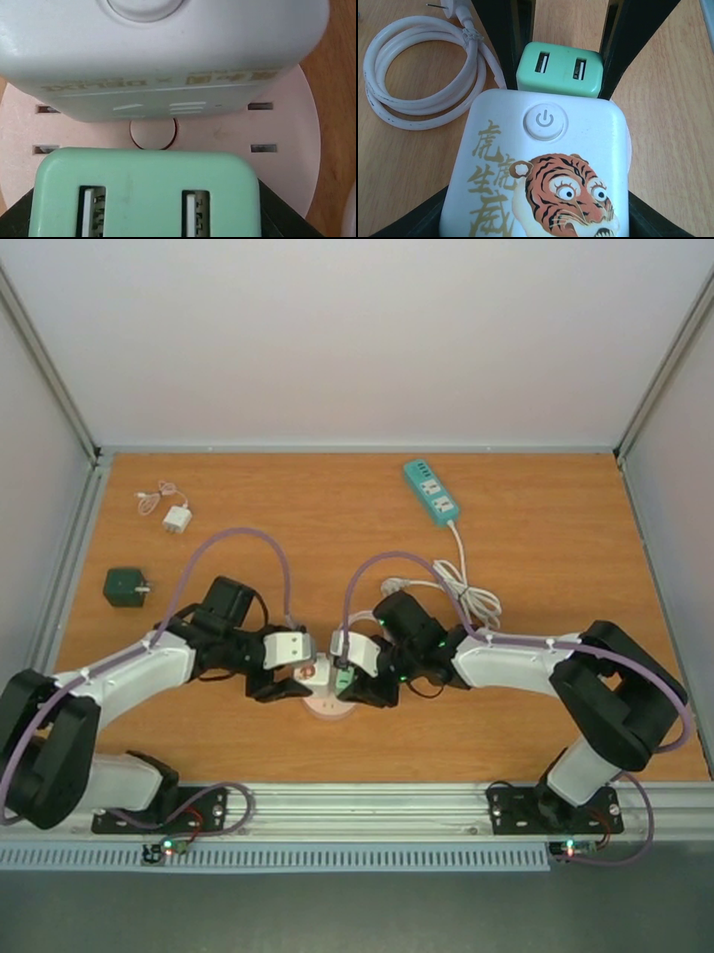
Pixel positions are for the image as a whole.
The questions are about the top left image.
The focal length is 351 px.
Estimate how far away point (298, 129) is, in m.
0.125
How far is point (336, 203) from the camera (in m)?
0.123
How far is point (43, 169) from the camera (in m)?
0.062
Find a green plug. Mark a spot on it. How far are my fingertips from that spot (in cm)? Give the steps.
Where the fingertips would meet: at (149, 191), depth ≈ 9.5 cm
Green plug: at (143, 212), depth ≈ 5.9 cm
Forward = object depth - fingertip depth = 5.9 - 9.5 = -3.6 cm
Right of the fingertips ≈ -0.1 cm
Down from the fingertips ≈ -0.9 cm
Distance = √(forward² + right² + down²) = √((-3.6)² + (-0.1)² + (-0.9)²) = 3.7 cm
